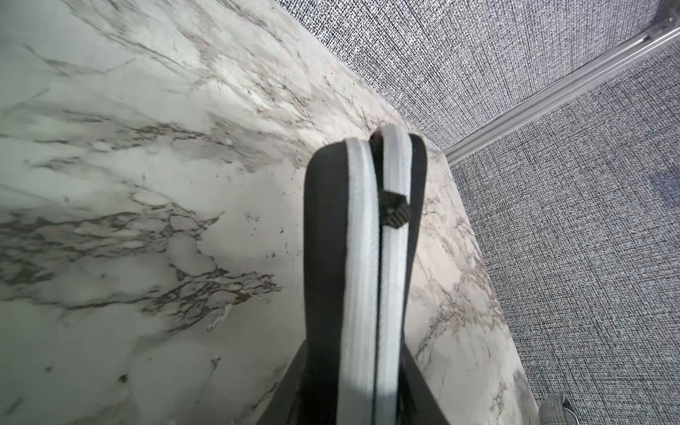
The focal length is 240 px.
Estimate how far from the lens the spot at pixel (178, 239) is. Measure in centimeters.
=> About 12.3 cm
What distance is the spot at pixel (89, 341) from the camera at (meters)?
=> About 0.089 m
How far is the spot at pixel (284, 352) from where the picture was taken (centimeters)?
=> About 14.2 cm
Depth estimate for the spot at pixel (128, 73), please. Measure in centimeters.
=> About 13.3 cm
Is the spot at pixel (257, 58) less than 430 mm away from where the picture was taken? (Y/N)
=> Y
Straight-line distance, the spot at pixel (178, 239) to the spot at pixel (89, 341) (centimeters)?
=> About 4.8 cm
